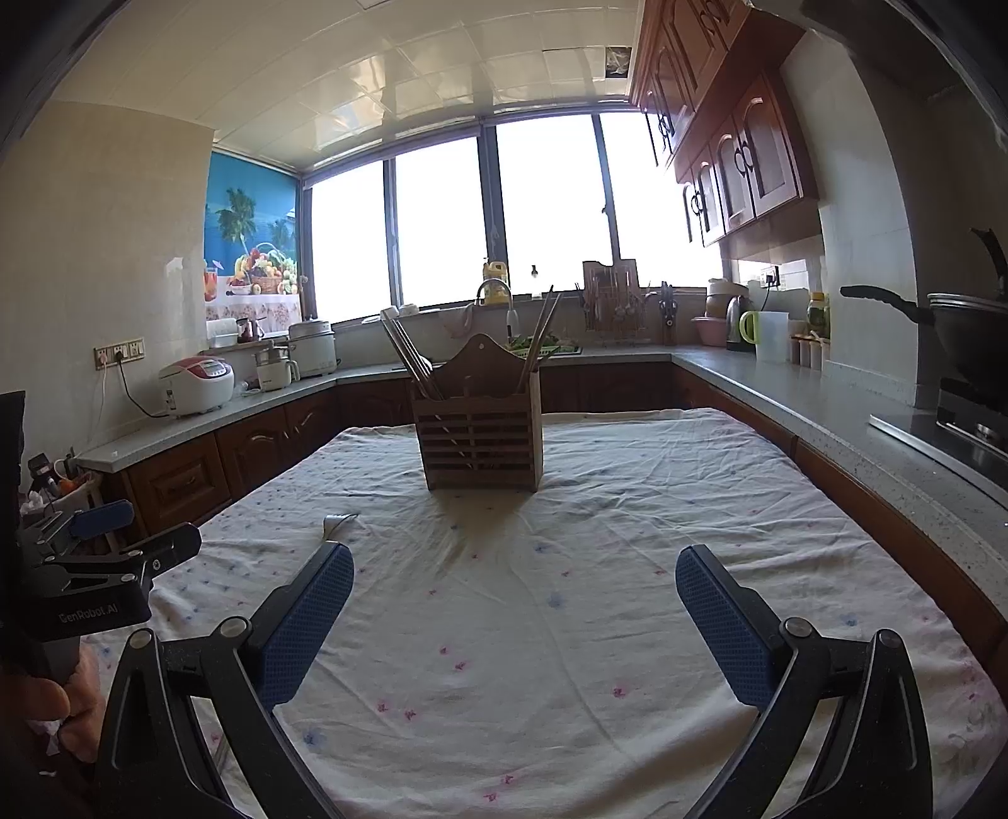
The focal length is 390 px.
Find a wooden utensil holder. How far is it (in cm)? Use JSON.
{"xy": [477, 441], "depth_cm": 45.6}
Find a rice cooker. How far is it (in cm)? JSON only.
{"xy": [194, 385], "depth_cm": 104.1}
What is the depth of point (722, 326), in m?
1.448
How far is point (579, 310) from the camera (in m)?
1.833
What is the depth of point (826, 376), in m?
0.733
